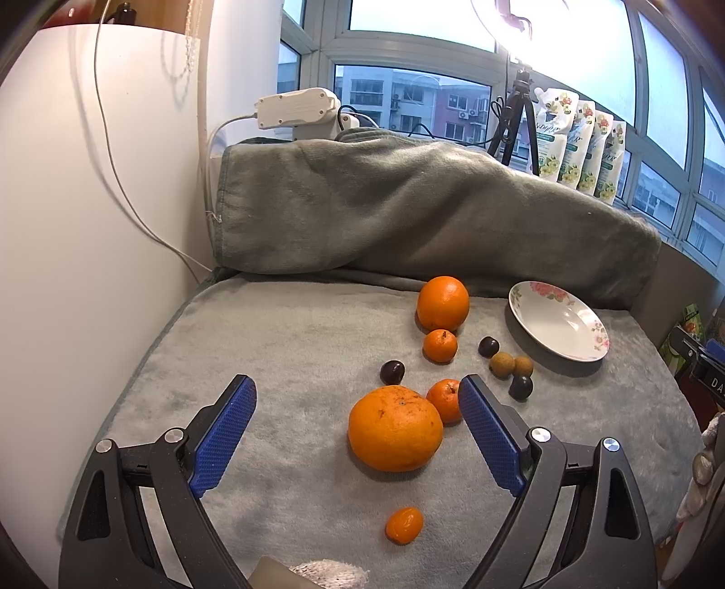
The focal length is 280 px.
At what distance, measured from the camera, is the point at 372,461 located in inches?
6.63

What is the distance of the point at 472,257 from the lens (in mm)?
365

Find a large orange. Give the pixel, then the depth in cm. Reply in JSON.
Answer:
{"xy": [395, 428], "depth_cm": 16.7}

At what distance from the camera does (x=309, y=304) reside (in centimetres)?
35.5

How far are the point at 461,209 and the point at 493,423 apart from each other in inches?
12.77

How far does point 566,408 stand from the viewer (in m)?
0.226

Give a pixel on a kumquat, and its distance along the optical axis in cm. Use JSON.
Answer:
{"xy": [404, 524], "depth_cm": 13.7}

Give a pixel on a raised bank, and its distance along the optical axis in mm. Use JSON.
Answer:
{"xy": [408, 209], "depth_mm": 329}

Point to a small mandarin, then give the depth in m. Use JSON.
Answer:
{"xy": [445, 400], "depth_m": 0.218}

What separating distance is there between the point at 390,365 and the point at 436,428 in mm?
93

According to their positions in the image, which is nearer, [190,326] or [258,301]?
[190,326]

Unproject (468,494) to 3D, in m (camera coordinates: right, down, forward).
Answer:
(0.087, 0.151, 0.166)

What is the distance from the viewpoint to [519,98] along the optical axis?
315 mm

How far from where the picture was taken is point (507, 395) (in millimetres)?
249

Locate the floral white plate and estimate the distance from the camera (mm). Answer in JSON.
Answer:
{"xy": [558, 326], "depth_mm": 337}

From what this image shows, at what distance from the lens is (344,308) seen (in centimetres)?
35.2

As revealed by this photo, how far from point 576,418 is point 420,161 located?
356 mm

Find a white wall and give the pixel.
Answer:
(91,227)

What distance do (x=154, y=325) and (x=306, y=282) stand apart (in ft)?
0.728

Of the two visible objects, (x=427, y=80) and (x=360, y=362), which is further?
(x=427, y=80)

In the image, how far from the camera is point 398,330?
0.326 metres

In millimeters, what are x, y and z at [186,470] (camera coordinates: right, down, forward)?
(-47, 47, 56)

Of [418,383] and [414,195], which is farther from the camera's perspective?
[414,195]
